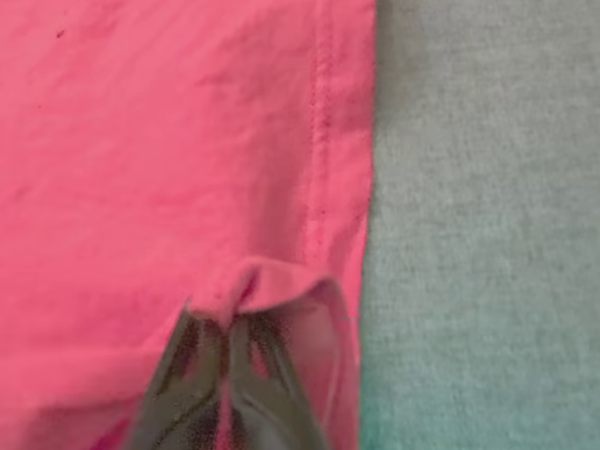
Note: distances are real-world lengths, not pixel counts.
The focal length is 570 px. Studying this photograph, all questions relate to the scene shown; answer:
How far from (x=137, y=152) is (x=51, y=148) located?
3.3 cm

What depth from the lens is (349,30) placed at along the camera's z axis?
0.17m

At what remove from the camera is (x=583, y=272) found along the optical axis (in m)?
0.14

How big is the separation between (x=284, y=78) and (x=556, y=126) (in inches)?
2.88

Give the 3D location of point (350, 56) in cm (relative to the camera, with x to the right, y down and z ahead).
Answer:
(1.3, -4.6, 16.4)

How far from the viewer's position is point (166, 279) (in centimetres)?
14.5

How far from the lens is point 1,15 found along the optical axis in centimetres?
21.5

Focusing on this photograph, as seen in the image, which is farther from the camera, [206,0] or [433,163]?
[206,0]

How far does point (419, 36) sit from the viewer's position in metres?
0.18

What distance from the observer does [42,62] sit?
19.5 centimetres

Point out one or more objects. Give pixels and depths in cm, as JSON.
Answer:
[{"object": "garment", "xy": [54, 100], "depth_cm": 18.5}]

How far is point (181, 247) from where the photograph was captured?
148 millimetres

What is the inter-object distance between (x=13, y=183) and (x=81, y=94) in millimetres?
37

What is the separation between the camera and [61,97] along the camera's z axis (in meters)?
0.18

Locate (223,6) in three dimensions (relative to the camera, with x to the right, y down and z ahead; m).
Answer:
(-0.024, -0.067, 0.179)

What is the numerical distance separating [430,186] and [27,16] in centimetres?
16.3

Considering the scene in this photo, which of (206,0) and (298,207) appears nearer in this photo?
(298,207)

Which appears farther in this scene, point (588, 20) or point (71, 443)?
point (588, 20)
